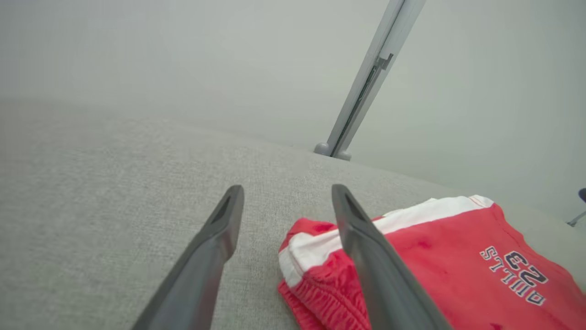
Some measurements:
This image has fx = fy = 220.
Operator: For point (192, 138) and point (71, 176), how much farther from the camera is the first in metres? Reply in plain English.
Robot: Around 0.099 m, I think.
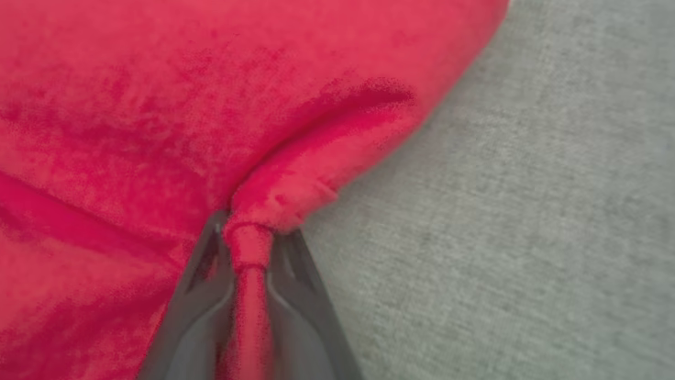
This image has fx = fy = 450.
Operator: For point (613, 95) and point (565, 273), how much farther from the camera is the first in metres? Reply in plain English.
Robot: Around 0.021 m, I think.
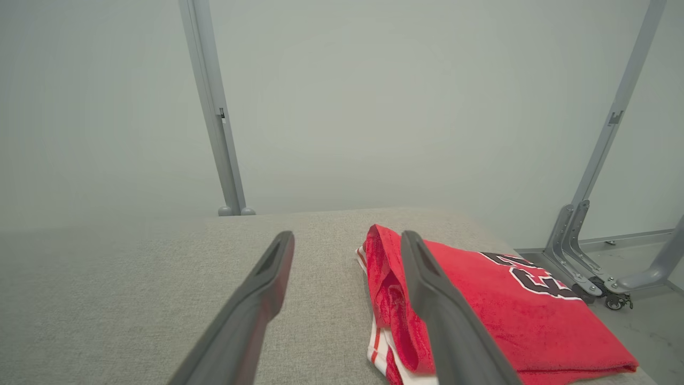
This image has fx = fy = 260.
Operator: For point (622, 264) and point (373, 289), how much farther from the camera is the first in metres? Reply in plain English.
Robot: Around 0.568 m, I think.
